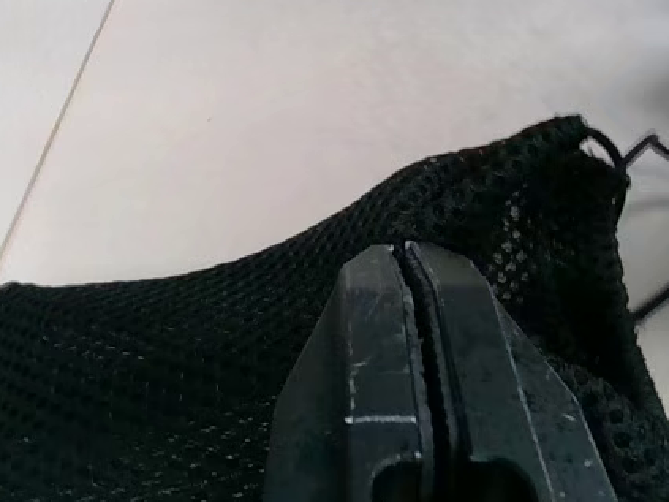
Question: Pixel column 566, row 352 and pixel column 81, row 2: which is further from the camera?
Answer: Pixel column 81, row 2.

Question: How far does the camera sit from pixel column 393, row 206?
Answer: 11.4 cm.

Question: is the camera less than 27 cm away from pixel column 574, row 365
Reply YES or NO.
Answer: YES.

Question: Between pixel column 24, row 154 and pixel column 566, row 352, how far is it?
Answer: 18.4 cm.

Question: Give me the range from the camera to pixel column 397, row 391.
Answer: 6.2 cm.

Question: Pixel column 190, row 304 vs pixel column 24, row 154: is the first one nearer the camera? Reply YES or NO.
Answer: YES.

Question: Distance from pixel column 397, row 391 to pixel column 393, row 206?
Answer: 5.7 cm.

